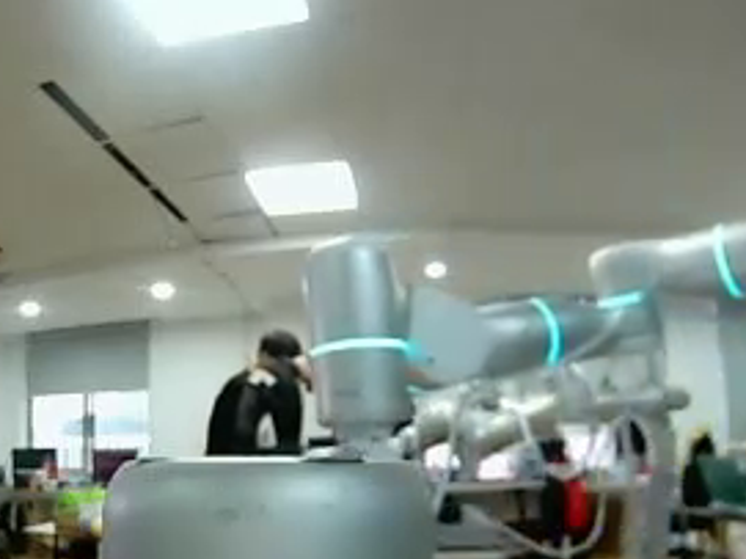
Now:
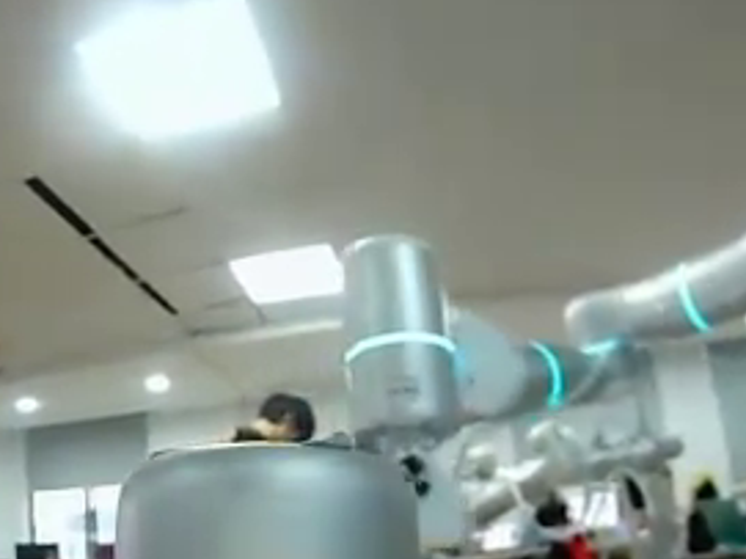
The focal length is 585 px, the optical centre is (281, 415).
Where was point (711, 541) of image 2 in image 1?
[706, 496]
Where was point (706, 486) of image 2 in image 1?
[703, 439]
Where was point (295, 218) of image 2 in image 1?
[316, 137]
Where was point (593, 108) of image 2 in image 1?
[627, 54]
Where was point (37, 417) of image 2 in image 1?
[40, 321]
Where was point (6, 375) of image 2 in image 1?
[11, 279]
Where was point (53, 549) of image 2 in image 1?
[50, 454]
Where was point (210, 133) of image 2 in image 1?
[234, 44]
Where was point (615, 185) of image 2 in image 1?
[641, 132]
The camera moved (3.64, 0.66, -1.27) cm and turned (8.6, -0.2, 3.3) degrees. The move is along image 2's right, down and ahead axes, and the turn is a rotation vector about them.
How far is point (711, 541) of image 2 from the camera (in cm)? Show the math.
Same point in image 1: (706, 496)
Lens distortion: too large to triangulate
Estimated depth ≈ 203.9 cm
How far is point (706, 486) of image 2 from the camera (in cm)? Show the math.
Same point in image 1: (703, 439)
Lens distortion: too large to triangulate
Estimated depth ≈ 363.3 cm
